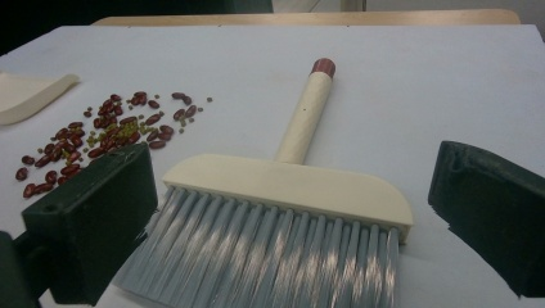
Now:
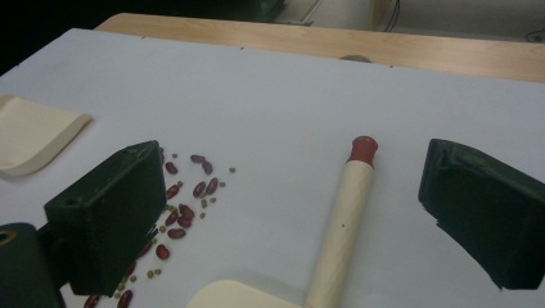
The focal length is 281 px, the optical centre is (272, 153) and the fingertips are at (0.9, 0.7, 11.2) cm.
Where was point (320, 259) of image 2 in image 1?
[286, 136]
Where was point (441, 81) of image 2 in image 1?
[391, 30]
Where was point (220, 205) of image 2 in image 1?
[198, 123]
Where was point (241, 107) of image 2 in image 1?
[217, 60]
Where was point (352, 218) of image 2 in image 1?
[313, 105]
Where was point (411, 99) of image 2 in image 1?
[366, 42]
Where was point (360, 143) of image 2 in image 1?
[320, 62]
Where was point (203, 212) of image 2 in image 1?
[183, 128]
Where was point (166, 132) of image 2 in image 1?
[148, 82]
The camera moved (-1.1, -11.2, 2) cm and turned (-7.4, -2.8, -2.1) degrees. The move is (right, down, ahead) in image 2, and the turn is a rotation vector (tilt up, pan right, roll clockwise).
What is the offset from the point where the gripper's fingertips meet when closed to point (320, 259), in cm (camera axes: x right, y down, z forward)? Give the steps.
Same point in image 1: (286, 136)
Lens distortion: small
Without the rotation = (286, 136) rotated by (7.4, 2.8, 2.1) degrees = (301, 100)
Parallax in y = 100 - 259 = -159 px
Pixels from centre = 100 - 153 = -53 px
Depth = (focal length · move down - pixels from centre · move ahead) / parallax = (281 · (-11.2) - (-53) · 2) / (-159) = (-3147.2 - (-106)) / (-159) = -3041.2 / (-159) = 19.1 cm
Right of the camera = (x - centre x) · depth / focal length = (320 - 272) · 19.1 / 281 = 3.3 cm
Down from the camera = (y - centre y) · depth / focal length = (259 - 153) · 19.1 / 281 = 7.2 cm
From the fingertips = (right, down, depth) - fingertips = (3.3, 7.2, 19.1) - (0.9, 0.7, 11.2) = (2.4, 6.5, 7.9) cm
Between the fingers? no
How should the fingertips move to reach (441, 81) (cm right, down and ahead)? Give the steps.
Same point in image 1: (391, 30)
Lens distortion: small
Without the rotation = (391, 30) rotated by (7.4, 2.8, 2.1) degrees = (422, -14)
Parallax in y = -14 - 81 = -95 px
Pixels from centre = -14 - 153 = -167 px
Depth = (focal length · move down - pixels from centre · move ahead) / parallax = (281 · (-11.2) - (-167) · 2) / (-95) = (-3147.2 - (-334)) / (-95) = -2813.2 / (-95) = 29.6 cm
Right of the camera ≈ 18.0 cm
Down from the camera ≈ -7.7 cm
From the fingertips = (right, down, depth) - fingertips = (18.0, -7.7, 29.6) - (0.9, 0.7, 11.2) = (17.1, -8.4, 18.4) cm
Between the fingers? no
